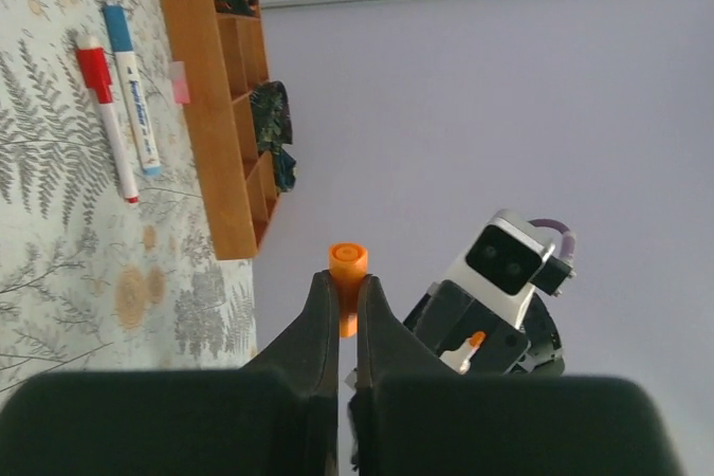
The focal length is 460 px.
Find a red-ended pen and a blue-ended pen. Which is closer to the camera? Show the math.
Red-ended pen: at (91, 53), depth ≈ 28.0 cm
Blue-ended pen: at (112, 11), depth ≈ 31.5 cm
Compare the depths: 28.0 < 31.5
Closer to the camera: red-ended pen
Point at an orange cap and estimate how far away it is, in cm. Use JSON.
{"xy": [346, 253], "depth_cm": 14.0}
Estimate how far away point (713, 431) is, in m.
0.75
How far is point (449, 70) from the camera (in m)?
0.80
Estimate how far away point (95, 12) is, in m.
0.30
